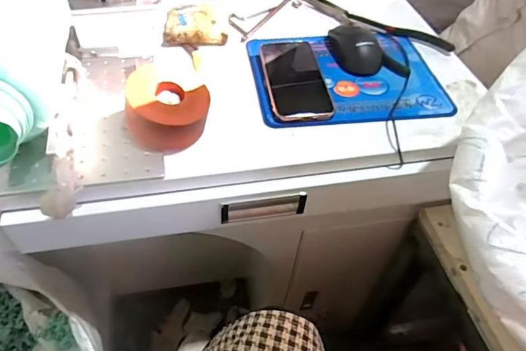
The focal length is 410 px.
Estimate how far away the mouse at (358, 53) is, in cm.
60.6
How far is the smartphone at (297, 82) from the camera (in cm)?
57.1
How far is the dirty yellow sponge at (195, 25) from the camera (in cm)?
65.3
